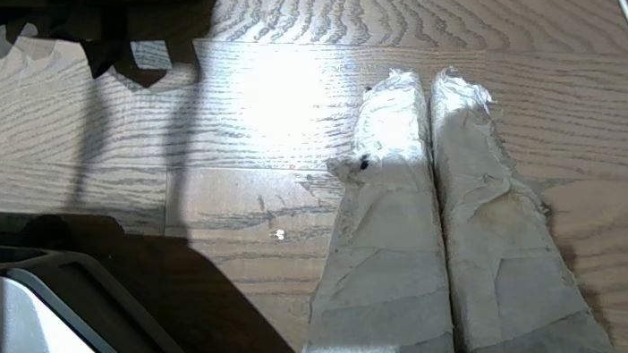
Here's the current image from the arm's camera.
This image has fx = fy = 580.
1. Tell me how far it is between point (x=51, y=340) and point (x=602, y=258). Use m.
0.497 metres
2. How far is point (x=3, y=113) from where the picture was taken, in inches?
25.4 inches
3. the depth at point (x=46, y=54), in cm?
63.7 centimetres
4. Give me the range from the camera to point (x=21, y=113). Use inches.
25.3 inches
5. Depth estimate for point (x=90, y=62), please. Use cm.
56.9 centimetres
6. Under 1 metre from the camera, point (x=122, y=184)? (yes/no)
yes
